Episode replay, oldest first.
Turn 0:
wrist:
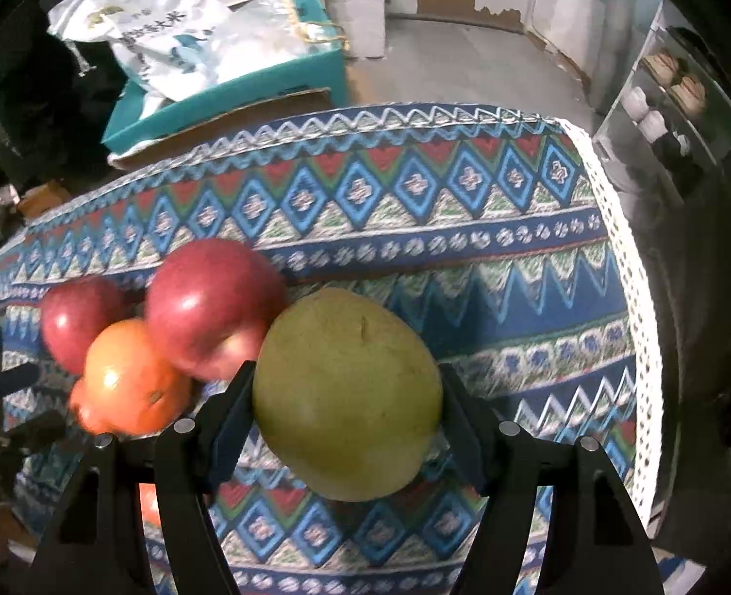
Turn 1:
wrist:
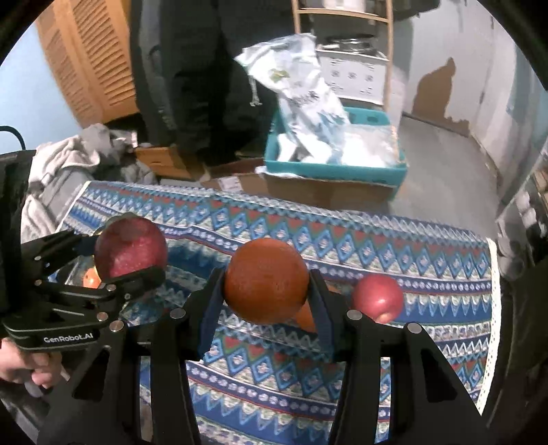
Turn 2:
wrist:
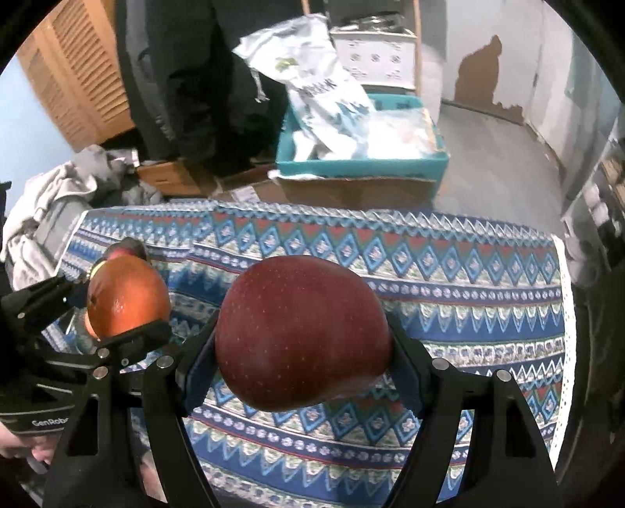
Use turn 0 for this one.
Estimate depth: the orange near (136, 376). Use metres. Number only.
0.109
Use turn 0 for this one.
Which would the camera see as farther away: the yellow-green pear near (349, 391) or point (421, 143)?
point (421, 143)
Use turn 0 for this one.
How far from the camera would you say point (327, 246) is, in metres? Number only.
0.177
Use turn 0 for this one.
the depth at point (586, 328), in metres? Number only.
0.142
